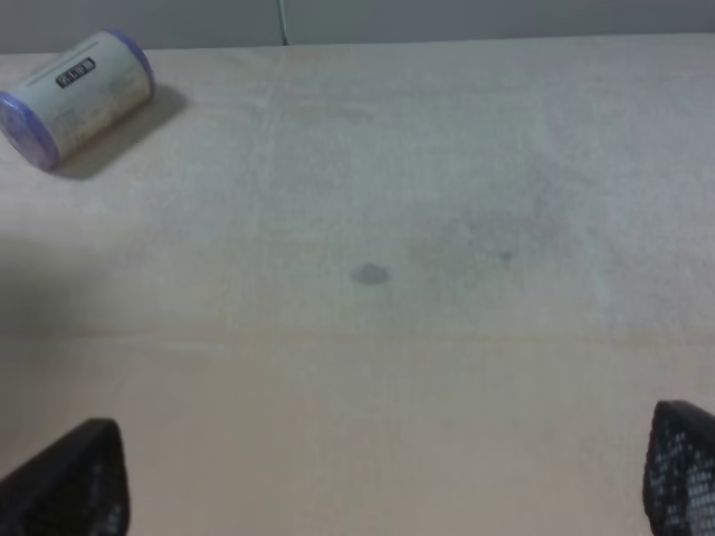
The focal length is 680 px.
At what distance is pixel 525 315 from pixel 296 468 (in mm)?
178

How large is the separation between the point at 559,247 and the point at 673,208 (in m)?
0.099

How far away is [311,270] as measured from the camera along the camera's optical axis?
47.8 centimetres

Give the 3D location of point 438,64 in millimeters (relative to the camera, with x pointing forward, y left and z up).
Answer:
(644, -74, 193)

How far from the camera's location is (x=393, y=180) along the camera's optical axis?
53.9 centimetres

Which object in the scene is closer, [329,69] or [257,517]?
[257,517]

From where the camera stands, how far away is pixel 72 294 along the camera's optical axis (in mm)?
469

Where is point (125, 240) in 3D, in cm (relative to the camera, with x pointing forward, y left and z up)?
(50.1, 17.1, 2.1)

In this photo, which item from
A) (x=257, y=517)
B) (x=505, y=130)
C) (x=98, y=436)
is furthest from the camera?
(x=505, y=130)

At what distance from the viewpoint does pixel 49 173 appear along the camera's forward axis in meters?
0.550

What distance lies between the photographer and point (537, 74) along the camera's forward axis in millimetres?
631

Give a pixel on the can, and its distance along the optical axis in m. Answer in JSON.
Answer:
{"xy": [73, 94], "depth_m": 0.531}

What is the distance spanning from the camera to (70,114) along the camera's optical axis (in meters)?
0.531

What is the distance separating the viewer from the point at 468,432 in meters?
0.394

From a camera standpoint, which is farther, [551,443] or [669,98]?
[669,98]

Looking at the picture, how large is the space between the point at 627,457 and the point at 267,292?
245mm

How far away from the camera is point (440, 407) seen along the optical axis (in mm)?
405

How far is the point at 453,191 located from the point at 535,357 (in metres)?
0.160
